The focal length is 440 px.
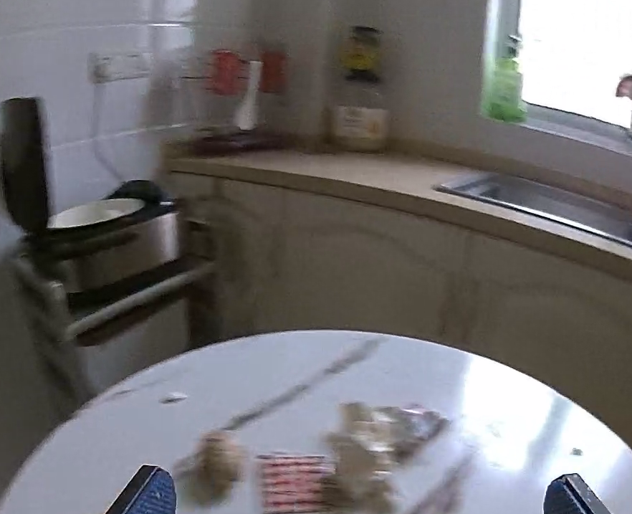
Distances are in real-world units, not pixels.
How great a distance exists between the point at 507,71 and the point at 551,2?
30.3 cm

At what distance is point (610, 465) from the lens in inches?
12.90

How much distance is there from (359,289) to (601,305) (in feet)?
1.660

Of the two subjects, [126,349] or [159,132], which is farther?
[159,132]

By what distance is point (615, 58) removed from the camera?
1104mm

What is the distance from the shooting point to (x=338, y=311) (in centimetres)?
106.1

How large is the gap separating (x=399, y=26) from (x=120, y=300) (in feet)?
3.791

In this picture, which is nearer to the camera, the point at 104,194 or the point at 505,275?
the point at 505,275

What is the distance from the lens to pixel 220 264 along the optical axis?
1206 millimetres

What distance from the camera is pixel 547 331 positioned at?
30.53 inches

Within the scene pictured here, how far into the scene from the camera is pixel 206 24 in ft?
4.276

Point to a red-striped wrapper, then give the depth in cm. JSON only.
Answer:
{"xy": [293, 486], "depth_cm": 32.0}

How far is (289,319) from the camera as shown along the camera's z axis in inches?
45.49

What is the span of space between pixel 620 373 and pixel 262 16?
1458 mm

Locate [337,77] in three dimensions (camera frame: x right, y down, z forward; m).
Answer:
(0.058, -0.588, 1.439)

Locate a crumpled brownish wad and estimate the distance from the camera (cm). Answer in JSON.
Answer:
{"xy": [216, 469], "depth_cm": 32.7}

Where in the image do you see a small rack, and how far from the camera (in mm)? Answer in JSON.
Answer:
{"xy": [140, 297], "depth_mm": 973}

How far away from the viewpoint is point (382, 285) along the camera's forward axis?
97.1cm

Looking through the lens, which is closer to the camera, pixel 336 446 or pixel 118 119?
pixel 336 446

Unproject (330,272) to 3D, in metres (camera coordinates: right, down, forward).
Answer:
(0.033, 0.035, 1.048)
